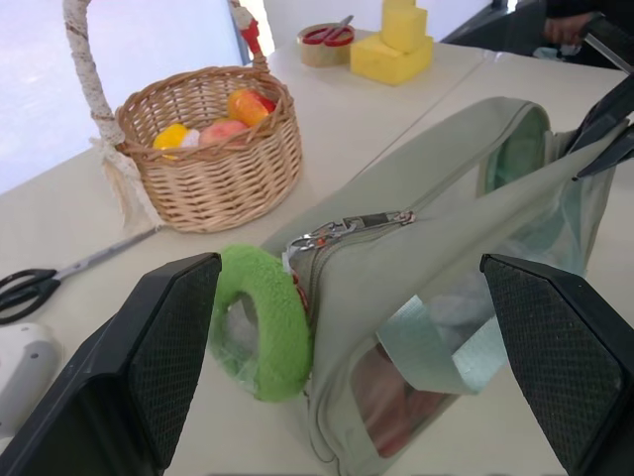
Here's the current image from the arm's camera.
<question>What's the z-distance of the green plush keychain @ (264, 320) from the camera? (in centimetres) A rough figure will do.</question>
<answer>~15cm.</answer>
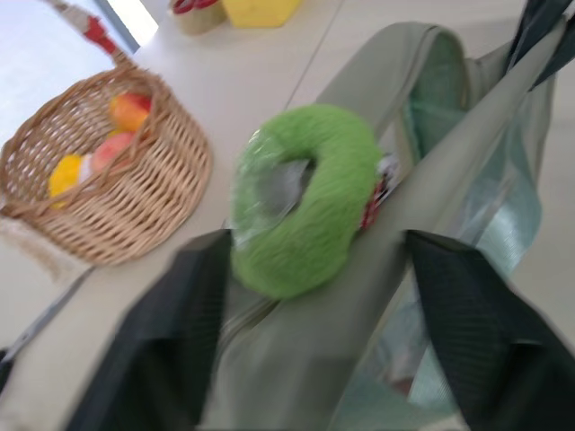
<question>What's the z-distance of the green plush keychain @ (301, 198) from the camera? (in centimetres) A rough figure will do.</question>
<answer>~10cm.</answer>
